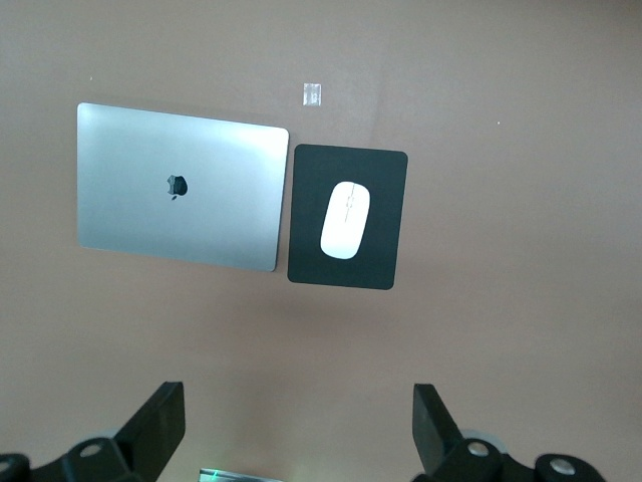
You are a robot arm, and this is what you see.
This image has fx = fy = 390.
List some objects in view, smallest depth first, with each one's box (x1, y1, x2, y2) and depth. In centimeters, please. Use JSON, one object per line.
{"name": "small clear plastic square", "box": [303, 83, 321, 106], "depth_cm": 54.2}
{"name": "black mouse pad", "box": [288, 145, 407, 289], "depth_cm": 56.2}
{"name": "silver laptop", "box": [77, 103, 289, 271], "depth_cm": 56.7}
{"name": "white computer mouse", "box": [320, 182, 370, 259], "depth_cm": 57.1}

